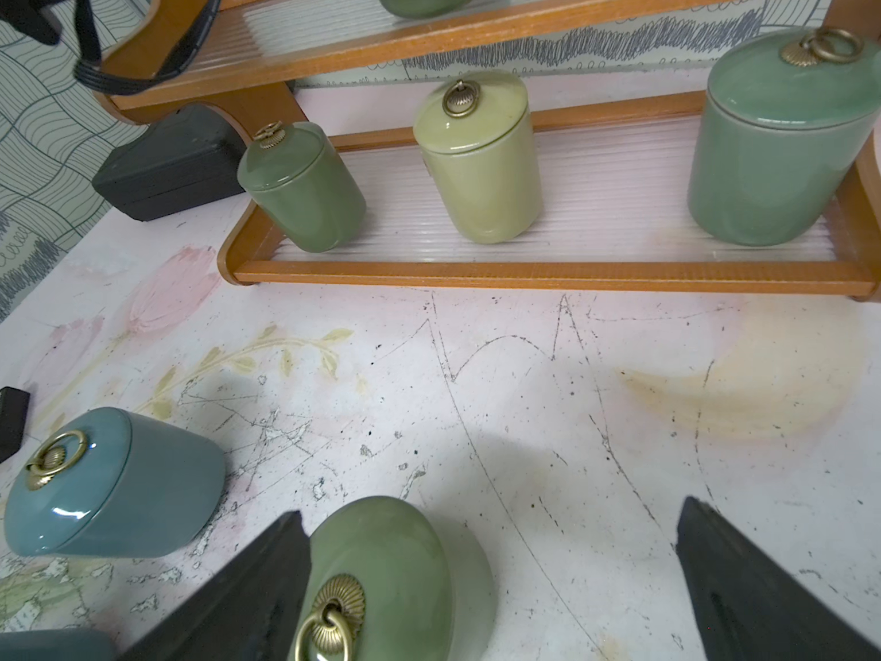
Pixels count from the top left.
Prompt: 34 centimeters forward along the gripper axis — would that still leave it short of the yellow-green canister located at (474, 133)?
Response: nope

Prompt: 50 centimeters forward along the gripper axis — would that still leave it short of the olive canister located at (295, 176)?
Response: nope

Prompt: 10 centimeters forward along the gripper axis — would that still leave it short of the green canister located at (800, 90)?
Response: yep

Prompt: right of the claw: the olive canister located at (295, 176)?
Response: nope

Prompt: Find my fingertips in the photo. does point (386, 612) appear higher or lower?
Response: lower

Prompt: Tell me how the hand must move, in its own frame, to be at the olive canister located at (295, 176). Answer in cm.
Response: left 14.7 centimeters; up 4.2 centimeters; forward 23.3 centimeters

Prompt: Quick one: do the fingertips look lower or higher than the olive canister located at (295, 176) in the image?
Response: lower

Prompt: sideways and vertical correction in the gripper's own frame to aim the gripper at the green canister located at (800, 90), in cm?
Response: right 14.6 centimeters; up 9.3 centimeters

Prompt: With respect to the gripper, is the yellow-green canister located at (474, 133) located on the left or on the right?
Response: left

